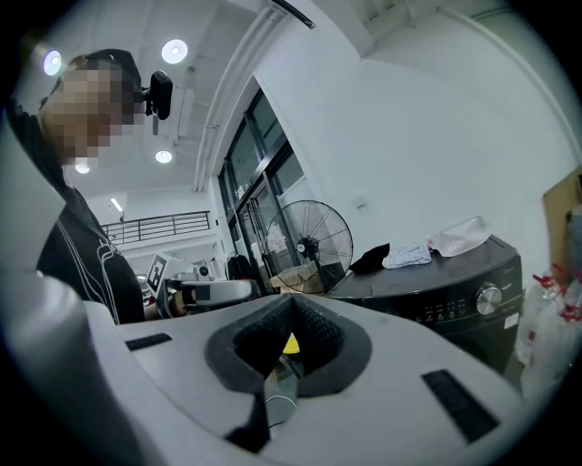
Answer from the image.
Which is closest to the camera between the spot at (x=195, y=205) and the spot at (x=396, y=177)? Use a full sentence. Of the spot at (x=195, y=205) and the spot at (x=396, y=177), the shallower in depth is the spot at (x=396, y=177).
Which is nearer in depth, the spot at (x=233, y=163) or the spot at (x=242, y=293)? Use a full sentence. For the spot at (x=233, y=163) versus the spot at (x=242, y=293), closer to the camera is the spot at (x=242, y=293).
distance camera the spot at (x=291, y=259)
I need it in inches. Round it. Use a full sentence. Judging by eye, the spot at (x=291, y=259) is 89 inches from the camera.
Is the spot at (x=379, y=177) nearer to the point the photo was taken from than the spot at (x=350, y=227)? yes
